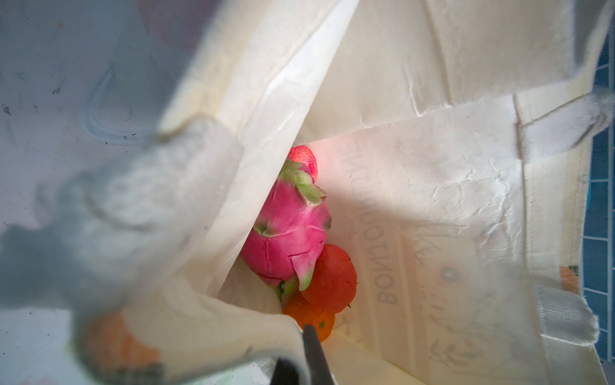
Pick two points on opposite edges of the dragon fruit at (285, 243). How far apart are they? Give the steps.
Real size: about 8.4 cm
Endpoints: (266, 284), (315, 185)
Size in the image = sqrt((315 - 266)^2 + (284 - 185)^2) = 110 px
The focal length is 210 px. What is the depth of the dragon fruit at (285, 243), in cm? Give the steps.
Depth = focal length * real size / size in the image = 210 * 8.4 / 110 = 16.0 cm
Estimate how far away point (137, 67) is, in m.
0.237
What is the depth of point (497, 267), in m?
0.236
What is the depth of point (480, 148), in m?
0.190
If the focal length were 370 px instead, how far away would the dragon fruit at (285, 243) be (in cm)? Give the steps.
Depth = focal length * real size / size in the image = 370 * 8.4 / 110 = 28.3 cm
